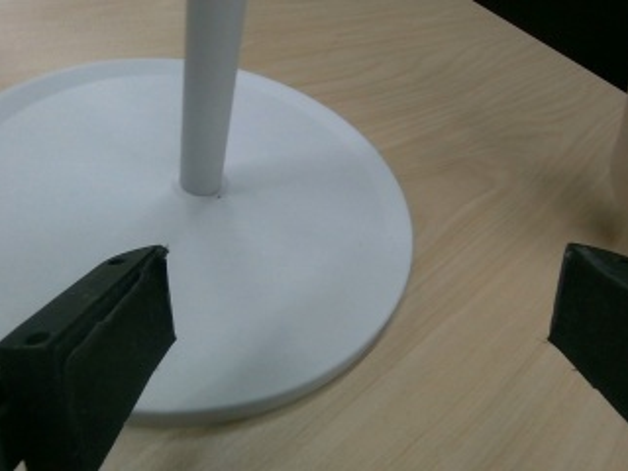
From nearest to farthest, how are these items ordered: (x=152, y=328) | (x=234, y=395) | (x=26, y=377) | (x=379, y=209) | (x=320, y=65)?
1. (x=26, y=377)
2. (x=152, y=328)
3. (x=234, y=395)
4. (x=379, y=209)
5. (x=320, y=65)

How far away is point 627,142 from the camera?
230 millimetres

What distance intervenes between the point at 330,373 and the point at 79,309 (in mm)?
107

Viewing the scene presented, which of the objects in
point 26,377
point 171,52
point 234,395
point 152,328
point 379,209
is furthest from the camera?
point 171,52

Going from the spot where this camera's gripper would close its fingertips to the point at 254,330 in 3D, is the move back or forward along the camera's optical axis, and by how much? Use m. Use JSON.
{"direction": "forward", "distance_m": 0.043}

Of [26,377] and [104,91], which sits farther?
[104,91]

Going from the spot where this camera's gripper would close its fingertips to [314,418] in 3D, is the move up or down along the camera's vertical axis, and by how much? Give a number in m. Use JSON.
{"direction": "down", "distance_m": 0.058}

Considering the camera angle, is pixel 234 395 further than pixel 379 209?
No

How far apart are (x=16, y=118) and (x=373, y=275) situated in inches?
6.96

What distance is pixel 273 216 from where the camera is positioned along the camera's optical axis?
0.195 m

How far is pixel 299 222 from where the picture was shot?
197mm

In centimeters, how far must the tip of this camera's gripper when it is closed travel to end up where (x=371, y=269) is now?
7.7

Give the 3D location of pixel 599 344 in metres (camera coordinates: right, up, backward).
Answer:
(0.054, -0.021, -0.079)

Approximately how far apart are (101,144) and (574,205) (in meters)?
0.288

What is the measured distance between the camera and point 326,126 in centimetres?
25.2

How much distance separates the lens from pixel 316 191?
21.3 cm

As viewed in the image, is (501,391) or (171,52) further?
(171,52)

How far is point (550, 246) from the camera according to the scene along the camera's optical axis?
249mm

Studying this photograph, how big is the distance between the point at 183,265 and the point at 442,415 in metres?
0.116

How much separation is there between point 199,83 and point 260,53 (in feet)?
0.580

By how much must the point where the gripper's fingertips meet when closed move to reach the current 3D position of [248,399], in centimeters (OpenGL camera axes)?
(-3.3, -4.6, -2.6)

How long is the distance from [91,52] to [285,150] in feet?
0.473

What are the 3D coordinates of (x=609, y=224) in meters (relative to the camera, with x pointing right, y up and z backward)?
(0.197, 0.007, -0.279)

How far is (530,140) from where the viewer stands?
330 mm

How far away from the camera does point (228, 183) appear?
202 millimetres

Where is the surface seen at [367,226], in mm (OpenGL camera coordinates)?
(26, 4, -206)

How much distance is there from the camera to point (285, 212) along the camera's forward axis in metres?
0.199
